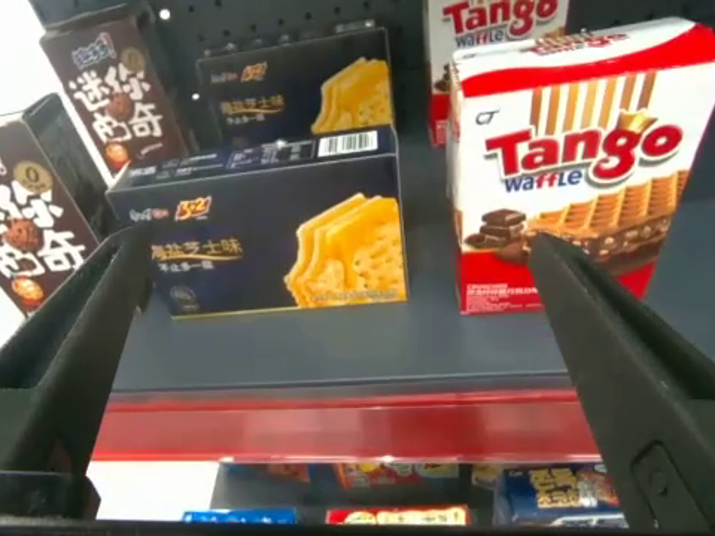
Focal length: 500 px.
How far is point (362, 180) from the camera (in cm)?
25.0
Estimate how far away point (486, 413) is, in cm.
25.2
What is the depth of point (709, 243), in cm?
29.5
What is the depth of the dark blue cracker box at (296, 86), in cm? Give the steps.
Physical span: about 15.6 cm
Opposite edges: (207, 100), (390, 72)
Span in pixels = sqrt((390 - 207)^2 + (100 - 72)^2) = 185 px
Distance from the camera = focal length * physical span / span in pixels = 500 * 15.6 / 185 = 42.2 cm
